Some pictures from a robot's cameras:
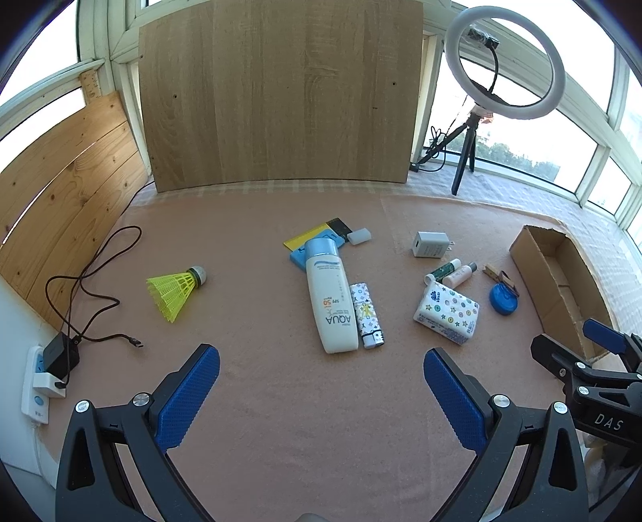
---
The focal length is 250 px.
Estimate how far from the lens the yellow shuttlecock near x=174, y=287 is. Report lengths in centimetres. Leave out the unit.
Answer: 25.3
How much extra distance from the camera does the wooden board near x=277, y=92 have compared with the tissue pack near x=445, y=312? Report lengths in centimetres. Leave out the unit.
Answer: 9.1
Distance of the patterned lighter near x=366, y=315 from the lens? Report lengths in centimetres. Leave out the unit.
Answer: 27.4
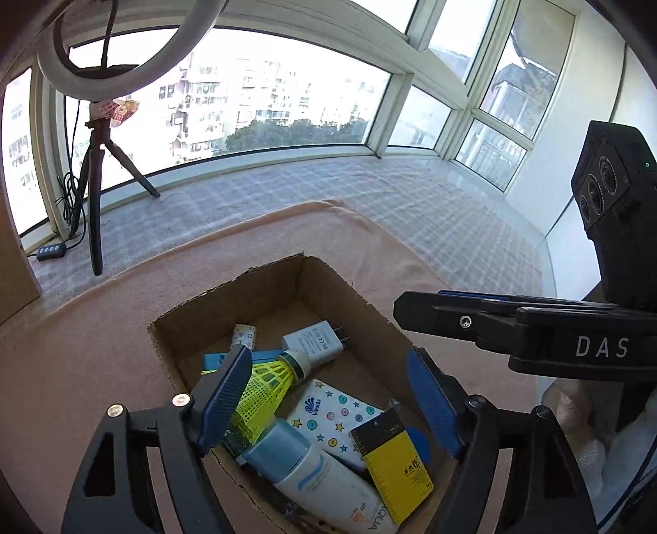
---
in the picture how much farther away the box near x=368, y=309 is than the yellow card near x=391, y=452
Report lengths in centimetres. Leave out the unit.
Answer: 6.2
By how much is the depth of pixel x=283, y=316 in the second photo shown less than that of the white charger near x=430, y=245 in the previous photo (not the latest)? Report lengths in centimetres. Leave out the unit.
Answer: 6.0
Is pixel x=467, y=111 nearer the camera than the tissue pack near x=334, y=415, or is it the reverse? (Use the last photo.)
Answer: tissue pack near x=334, y=415
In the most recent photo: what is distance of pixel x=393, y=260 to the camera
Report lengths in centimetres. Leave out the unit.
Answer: 38.7
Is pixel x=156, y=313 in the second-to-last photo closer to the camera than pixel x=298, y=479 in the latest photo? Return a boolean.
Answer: False
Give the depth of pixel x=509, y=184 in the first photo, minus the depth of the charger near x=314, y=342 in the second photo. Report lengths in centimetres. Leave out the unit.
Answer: 33.2
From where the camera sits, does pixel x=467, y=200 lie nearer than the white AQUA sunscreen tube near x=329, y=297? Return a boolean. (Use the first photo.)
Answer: False
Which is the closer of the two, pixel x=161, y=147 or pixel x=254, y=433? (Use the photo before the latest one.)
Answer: pixel x=254, y=433
